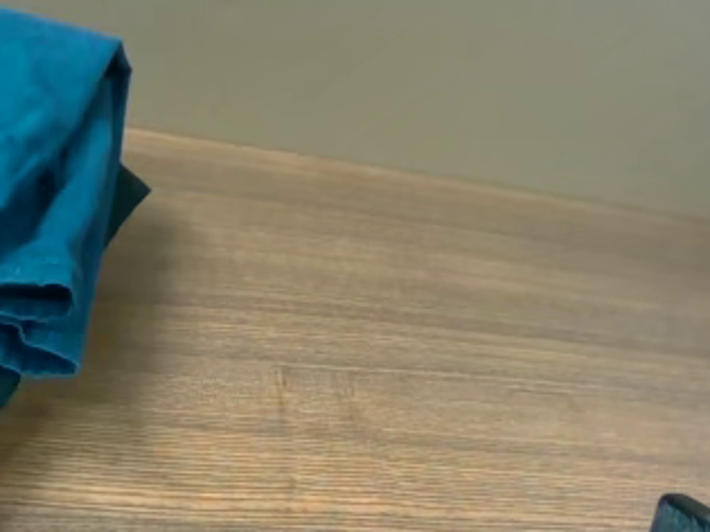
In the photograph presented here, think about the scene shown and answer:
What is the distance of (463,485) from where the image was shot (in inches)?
13.45

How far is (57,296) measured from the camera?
0.26m

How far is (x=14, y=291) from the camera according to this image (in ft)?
0.84

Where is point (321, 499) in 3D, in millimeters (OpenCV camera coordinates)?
(-15, 100, 312)

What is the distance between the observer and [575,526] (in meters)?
0.34

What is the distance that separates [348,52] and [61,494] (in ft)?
1.34

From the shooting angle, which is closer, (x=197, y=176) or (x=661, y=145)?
(x=197, y=176)

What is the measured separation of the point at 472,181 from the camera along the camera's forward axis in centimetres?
66.0

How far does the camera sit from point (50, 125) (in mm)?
310

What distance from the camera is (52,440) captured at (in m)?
0.30

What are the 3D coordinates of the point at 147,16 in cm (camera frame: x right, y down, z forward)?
(-15.5, -18.5, 53.5)

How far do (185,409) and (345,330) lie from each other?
0.382 feet

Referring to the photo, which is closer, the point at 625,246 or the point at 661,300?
the point at 661,300

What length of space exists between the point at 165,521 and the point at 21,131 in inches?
6.72

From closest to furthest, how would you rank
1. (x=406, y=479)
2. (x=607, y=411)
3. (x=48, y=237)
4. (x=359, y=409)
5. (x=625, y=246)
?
(x=48, y=237) → (x=406, y=479) → (x=359, y=409) → (x=607, y=411) → (x=625, y=246)

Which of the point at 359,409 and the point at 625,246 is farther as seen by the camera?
the point at 625,246

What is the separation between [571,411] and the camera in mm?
412

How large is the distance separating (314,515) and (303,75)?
37.7 centimetres

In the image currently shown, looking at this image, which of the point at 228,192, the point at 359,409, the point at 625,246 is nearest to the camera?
the point at 359,409

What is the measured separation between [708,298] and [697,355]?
0.309ft

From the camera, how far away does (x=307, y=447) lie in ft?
1.10

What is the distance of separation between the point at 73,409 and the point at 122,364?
0.125ft

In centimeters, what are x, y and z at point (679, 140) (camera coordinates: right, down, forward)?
(28.8, -11.2, 67.6)
